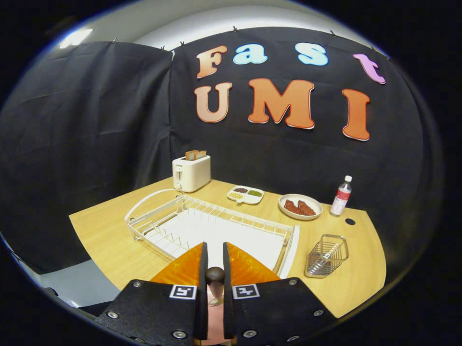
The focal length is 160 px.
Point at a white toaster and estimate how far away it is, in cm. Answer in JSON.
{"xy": [191, 173], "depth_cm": 70.5}
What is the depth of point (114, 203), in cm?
60.2
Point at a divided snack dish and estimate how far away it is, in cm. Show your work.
Pixel: (245, 194)
Edges: (227, 192), (262, 198)
Apparent size = √((262 - 227)² + (198 - 192)²) = 36 px
Actual size ≈ 16.5 cm
Depth = focal length · actual size / apparent size = 160 · 16.5 / 36 = 73.3 cm
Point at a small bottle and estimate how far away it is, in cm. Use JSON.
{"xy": [341, 196], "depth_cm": 48.1}
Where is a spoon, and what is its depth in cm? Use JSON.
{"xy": [215, 277], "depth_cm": 8.8}
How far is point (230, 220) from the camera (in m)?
0.512
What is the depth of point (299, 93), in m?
0.607
